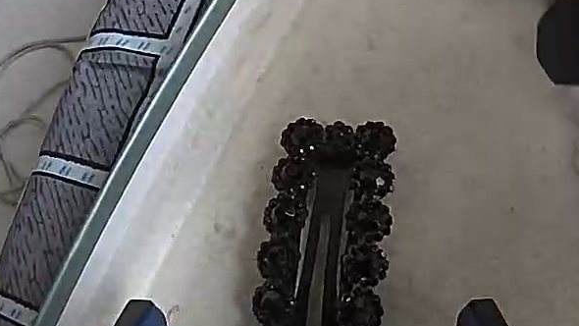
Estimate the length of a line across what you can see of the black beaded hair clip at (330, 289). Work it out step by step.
True size ≈ 2.6 cm
Opposite edges: (261, 282), (377, 295)
Size in pixels = √((377 - 261)² + (295 - 282)²) = 117 px
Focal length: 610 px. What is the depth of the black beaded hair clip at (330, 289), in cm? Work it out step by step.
Distance from the camera = focal length · true size / size in pixels = 610 · 2.6 / 117 = 13.6 cm
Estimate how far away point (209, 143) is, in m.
0.151
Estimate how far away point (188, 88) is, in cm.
13.5
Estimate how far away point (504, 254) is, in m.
0.136
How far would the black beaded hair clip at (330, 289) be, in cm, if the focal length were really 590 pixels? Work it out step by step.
Distance from the camera = focal length · true size / size in pixels = 590 · 2.6 / 117 = 13.1 cm
